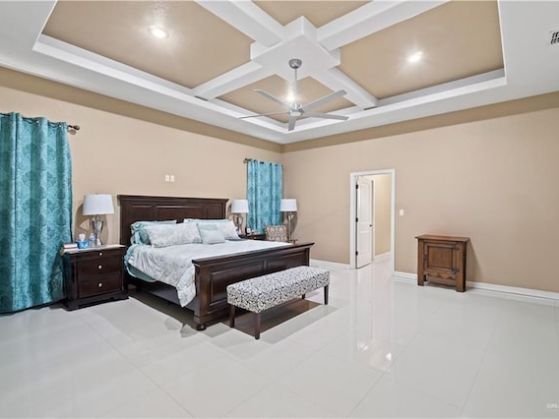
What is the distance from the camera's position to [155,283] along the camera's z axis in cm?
401

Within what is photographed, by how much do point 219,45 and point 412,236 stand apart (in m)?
4.46

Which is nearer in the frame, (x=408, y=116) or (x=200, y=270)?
(x=200, y=270)

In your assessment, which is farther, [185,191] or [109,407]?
[185,191]

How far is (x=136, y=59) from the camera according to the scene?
3844 mm

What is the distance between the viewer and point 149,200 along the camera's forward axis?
195 inches

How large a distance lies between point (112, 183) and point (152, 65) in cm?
186

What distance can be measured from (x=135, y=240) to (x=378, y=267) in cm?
491

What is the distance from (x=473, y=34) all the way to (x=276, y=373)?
13.1 feet

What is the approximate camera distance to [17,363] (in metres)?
2.52

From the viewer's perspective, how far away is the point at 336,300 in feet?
13.7

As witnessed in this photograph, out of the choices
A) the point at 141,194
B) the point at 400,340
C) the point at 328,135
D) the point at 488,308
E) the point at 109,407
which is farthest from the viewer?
the point at 328,135

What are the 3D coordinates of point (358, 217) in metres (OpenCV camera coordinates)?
(1.74, 0.18, 6.35)

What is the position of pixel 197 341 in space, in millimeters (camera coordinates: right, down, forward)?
(-805, 1304, 2909)

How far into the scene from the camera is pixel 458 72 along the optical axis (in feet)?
13.3

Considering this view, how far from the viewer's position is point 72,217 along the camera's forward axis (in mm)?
4175

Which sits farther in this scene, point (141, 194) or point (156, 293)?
point (141, 194)

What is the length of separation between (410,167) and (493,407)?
4212 mm

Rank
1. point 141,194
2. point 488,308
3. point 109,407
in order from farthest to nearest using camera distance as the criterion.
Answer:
point 141,194 > point 488,308 > point 109,407

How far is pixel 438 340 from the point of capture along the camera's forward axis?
287 cm

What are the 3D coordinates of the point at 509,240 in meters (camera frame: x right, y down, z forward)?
(3.53, 0.48, 4.39)

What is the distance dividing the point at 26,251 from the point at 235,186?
3607 millimetres

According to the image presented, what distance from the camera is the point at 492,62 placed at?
3745 millimetres
